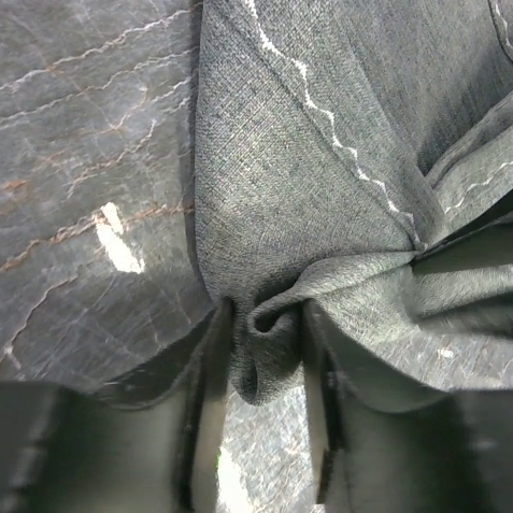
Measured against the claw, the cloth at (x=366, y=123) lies right.
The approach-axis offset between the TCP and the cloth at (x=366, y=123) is 0.08 m.
